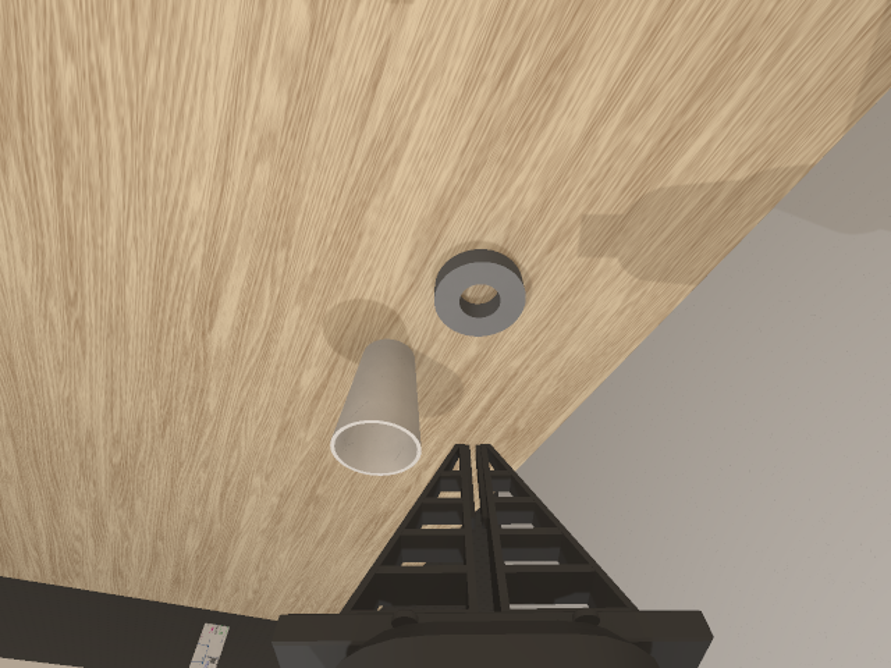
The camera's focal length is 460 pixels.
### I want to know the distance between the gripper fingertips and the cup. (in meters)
0.198 m

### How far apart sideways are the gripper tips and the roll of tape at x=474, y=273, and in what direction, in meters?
right: 0.015 m

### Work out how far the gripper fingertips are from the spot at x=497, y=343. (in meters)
0.265 m

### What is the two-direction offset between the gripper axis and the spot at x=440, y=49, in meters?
left: 0.009 m, then up: 0.117 m

